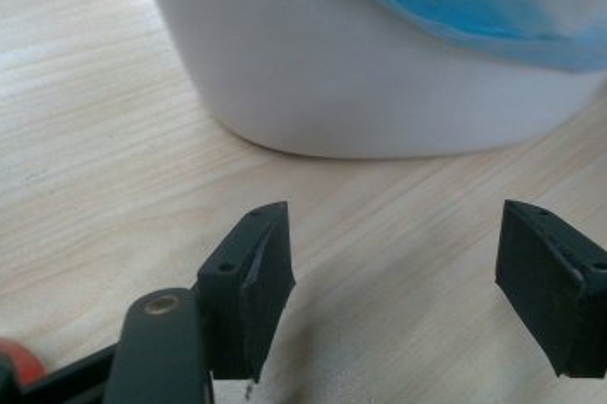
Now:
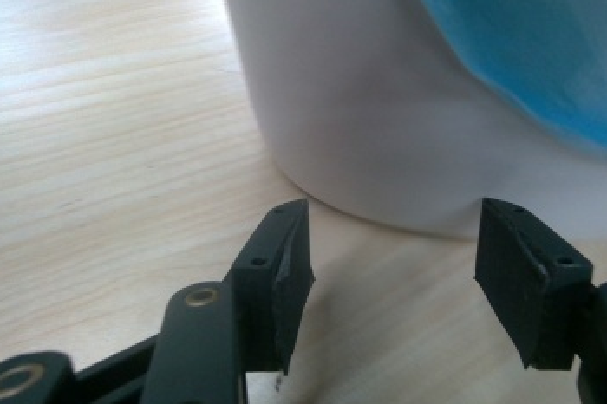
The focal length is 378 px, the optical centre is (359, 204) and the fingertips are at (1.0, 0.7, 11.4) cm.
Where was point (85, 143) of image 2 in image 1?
[44, 120]
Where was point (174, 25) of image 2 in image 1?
[117, 6]
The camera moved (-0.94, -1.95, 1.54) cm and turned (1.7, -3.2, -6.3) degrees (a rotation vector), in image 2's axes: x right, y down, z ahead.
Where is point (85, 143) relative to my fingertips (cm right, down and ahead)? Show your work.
Same point in image 1: (44, 120)
Lens distortion: small
With the camera's turn undone = (44, 120) rotated by (-1.7, 3.2, 6.3) degrees = (90, 104)
Disparity in y = 104 − 143 = -39 px
Pixels from centre = 104 − 204 = -100 px
Depth = (focal length × move down − pixels from centre × move ahead) ÷ disparity = (378 × (-1.95) − (-100) × 1.54) ÷ (-39) = (-737.1 − (-154)) ÷ (-39) = -583.1 ÷ (-39) = 15.0 cm
Right of the camera = (x − centre x) × depth ÷ focal length = (85 − 359) × 15.0 ÷ 378 = -10.9 cm
Down from the camera = (y − centre y) × depth ÷ focal length = (143 − 204) × 15.0 ÷ 378 = -2.4 cm
From the fingertips = (right, down, depth) − fingertips = (-10.9, -2.4, 15.0) − (1.0, 0.7, 11.4) = (-11.9, -3.1, 3.6) cm
Would closing now pinch that exact spot? no
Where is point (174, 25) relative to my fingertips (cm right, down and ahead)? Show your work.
Same point in image 1: (117, 6)
Lens distortion: small
With the camera's turn undone = (117, 6) rotated by (-1.7, 3.2, 6.3) degrees = (170, 3)
Disparity in y = 3 − 25 = -22 px
Pixels from centre = 3 − 204 = -201 px
Depth = (focal length × move down − pixels from centre × move ahead) ÷ disparity = (378 × (-1.95) − (-201) × 1.54) ÷ (-22) = (-737.1 − (-309.54)) ÷ (-22) = -427.56 ÷ (-22) = 19.4 cm
Right of the camera ≈ -9.6 cm
Down from the camera ≈ -9.3 cm
From the fingertips = (right, down, depth) − fingertips = (-9.6, -9.3, 19.4) − (1.0, 0.7, 11.4) = (-10.6, -10.0, 8.0) cm
Would closing now pinch that exact spot? no
